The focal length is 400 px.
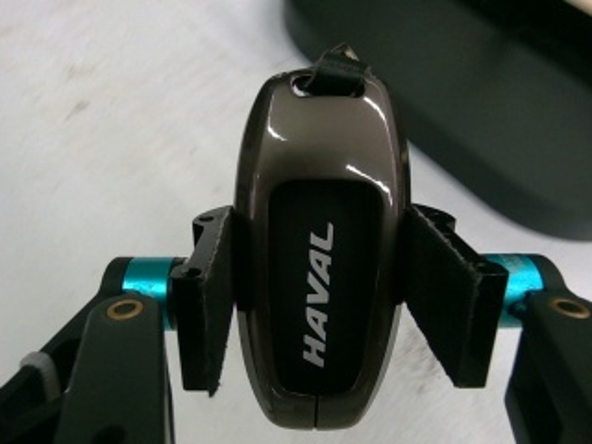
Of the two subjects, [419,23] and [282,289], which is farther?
[419,23]

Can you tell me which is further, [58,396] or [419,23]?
[419,23]

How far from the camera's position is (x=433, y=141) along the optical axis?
245 mm

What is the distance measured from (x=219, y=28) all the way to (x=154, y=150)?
0.374 ft

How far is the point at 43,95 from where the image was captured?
0.844ft

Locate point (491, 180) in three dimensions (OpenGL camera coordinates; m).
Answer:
(0.110, 0.023, -0.231)

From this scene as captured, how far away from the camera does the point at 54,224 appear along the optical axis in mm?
220

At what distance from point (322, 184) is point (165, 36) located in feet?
0.839

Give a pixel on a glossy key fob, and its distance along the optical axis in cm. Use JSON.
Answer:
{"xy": [320, 269], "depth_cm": 9.4}

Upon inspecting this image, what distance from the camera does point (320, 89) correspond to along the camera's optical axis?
0.094 meters

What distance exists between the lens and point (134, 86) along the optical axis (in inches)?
10.46

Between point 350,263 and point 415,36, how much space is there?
269 mm

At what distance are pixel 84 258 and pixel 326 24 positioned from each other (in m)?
0.232

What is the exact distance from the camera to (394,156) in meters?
0.092

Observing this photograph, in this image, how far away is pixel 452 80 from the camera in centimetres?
28.8

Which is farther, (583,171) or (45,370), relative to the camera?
(583,171)

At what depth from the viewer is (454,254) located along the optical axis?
0.079m

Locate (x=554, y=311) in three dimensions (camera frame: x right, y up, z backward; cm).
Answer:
(4.3, -1.5, -6.9)
